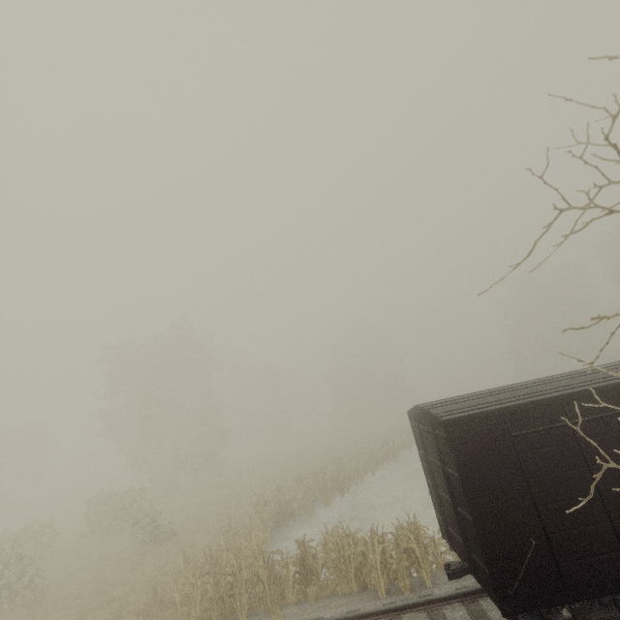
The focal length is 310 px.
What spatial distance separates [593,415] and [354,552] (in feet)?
25.9

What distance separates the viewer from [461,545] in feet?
24.9

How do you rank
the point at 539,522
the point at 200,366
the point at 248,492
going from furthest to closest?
the point at 200,366 > the point at 248,492 > the point at 539,522

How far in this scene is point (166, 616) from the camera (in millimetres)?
10523

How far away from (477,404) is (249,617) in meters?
9.65

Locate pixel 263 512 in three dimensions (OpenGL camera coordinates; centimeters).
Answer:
(-232, -1023, -1562)

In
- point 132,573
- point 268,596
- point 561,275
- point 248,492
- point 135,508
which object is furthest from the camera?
point 561,275

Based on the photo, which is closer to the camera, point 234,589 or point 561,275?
point 234,589

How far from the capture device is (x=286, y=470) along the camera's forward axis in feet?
101

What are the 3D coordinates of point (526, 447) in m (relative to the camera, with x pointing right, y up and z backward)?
(4.68, -2.96, -6.70)

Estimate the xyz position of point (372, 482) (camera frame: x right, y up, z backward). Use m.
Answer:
(4.54, -12.55, -22.50)

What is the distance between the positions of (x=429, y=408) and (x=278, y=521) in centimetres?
1565

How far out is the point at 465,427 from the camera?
688 cm

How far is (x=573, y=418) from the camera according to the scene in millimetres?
6777

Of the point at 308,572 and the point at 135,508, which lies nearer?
the point at 308,572

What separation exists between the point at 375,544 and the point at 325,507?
11.1 meters

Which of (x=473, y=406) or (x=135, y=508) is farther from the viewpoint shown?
(x=135, y=508)

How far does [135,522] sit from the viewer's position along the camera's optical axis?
1778 cm
